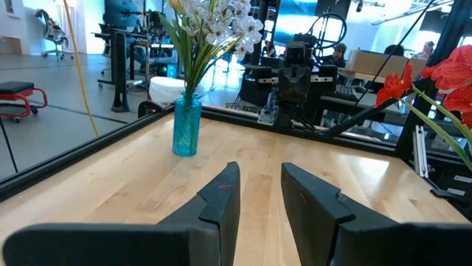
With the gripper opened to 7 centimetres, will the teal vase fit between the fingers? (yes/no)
yes
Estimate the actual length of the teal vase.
14 centimetres
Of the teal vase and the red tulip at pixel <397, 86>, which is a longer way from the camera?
the teal vase
